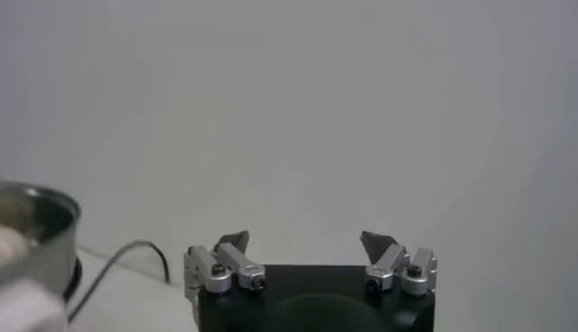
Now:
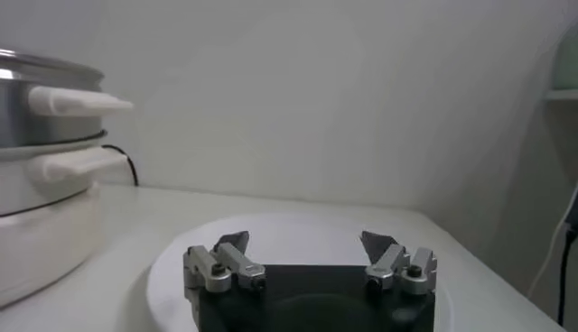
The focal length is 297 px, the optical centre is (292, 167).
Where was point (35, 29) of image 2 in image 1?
[106, 115]
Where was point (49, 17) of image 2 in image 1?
[117, 105]
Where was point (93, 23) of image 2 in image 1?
[151, 113]
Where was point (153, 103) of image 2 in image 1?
[197, 206]
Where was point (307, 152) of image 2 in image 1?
hidden
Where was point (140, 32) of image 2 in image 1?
[192, 126]
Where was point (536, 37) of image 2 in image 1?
out of view
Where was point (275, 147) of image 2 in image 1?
hidden
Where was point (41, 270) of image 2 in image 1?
out of view
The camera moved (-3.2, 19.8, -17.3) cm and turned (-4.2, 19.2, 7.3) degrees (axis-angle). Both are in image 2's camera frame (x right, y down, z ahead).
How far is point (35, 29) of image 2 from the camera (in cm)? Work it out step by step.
Match in image 1: (106, 115)
Lens distortion: small
Without the rotation = (106, 115) rotated by (4.2, -19.2, -7.3) degrees = (-93, 110)
Parallax in x = -93 - 35 = -128 px
Pixels from centre = -93 - 292 = -385 px
Depth = (focal length * move right - pixels from centre * move ahead) / parallax = (297 * (-3.2) - (-385) * (-17.3)) / (-128) = (-950.4 - 6660.5) / (-128) = -7610.9 / (-128) = 59.5 cm
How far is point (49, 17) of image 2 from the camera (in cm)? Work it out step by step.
Match in image 1: (117, 105)
Lens distortion: small
Without the rotation = (117, 105) rotated by (4.2, -19.2, -7.3) degrees = (-76, 95)
Parallax in x = -76 - 49 = -125 px
Pixels from centre = -76 - 292 = -368 px
Depth = (focal length * move right - pixels from centre * move ahead) / parallax = (297 * (-3.2) - (-368) * (-17.3)) / (-125) = (-950.4 - 6366.4) / (-125) = -7316.8 / (-125) = 58.5 cm
